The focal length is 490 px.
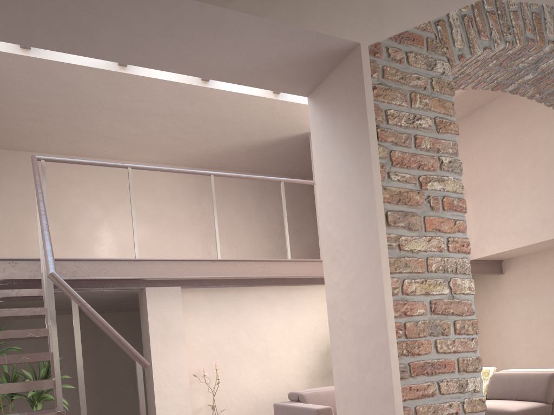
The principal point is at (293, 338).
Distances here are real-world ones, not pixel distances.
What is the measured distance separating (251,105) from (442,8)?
15.2 feet

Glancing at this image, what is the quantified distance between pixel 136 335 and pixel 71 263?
3344 mm

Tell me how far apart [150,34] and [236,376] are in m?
4.75

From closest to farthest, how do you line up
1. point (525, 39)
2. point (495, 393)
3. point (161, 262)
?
point (525, 39) → point (161, 262) → point (495, 393)

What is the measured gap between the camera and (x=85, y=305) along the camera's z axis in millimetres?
2670

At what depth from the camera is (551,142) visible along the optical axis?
19.3ft

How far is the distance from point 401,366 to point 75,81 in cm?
530

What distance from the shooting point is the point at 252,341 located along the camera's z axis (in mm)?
6240

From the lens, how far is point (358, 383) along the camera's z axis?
1886 millimetres

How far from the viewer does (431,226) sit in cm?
183

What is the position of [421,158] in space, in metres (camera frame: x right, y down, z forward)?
(0.48, -0.67, 1.83)

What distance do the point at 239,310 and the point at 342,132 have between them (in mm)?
4429

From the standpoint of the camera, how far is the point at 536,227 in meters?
6.14

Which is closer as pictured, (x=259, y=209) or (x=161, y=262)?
(x=161, y=262)

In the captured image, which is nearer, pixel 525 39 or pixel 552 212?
pixel 525 39

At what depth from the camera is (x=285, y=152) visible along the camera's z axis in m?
7.64

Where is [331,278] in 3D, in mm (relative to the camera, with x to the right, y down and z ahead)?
(156, -244, 2000)

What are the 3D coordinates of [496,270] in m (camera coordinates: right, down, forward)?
(3.05, -1.02, 7.37)

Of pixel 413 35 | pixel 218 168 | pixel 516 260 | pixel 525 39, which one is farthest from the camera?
pixel 218 168

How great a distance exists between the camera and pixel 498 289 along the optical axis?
7527 millimetres

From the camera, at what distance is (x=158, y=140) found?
6.83m

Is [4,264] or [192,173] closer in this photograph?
[4,264]

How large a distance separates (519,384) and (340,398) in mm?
4153
